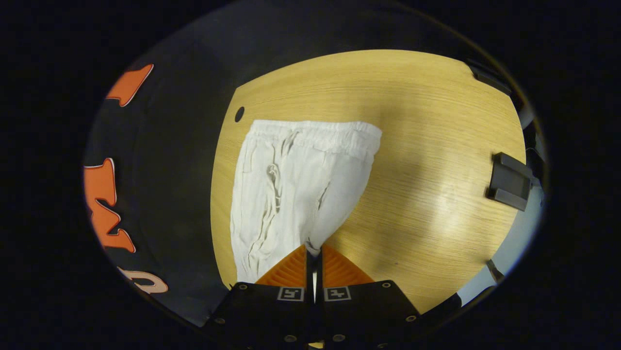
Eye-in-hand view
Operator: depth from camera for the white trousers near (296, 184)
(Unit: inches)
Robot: roughly 8.4 inches
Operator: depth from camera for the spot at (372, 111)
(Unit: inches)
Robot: roughly 6.6 inches
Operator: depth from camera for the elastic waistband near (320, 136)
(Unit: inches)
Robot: roughly 7.9 inches
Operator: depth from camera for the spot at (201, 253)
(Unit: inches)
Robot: roughly 18.5 inches
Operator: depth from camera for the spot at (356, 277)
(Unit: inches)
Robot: roughly 3.0 inches
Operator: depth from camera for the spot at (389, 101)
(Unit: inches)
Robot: roughly 6.0 inches
